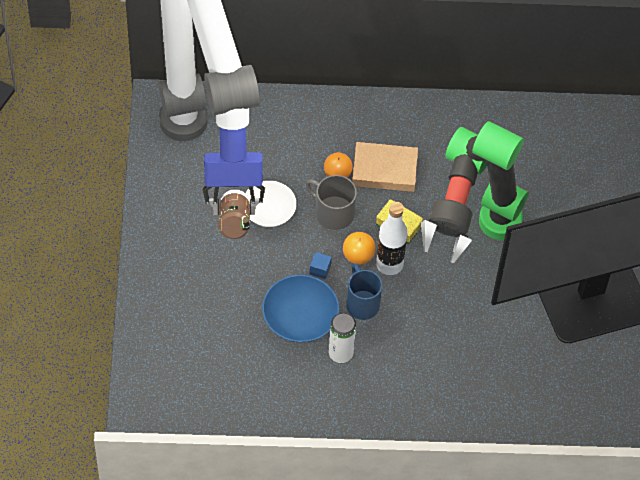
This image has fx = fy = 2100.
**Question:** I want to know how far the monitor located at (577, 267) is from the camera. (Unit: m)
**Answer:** It's about 4.41 m away.

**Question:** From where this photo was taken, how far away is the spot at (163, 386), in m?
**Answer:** About 4.44 m.

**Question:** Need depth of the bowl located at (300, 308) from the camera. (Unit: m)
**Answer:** Depth: 4.54 m.

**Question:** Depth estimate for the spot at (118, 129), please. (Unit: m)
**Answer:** It's about 5.55 m away.

